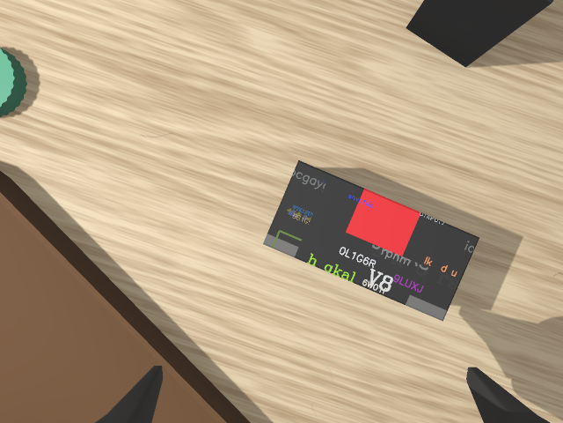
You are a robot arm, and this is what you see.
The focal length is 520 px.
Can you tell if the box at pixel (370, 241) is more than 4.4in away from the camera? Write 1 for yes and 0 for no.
1

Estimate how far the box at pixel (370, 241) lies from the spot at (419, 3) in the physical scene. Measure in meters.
0.145m

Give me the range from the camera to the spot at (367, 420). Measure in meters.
0.301m

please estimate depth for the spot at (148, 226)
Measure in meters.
0.300m

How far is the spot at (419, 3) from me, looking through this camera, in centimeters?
29.5cm

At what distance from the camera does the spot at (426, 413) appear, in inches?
11.8in

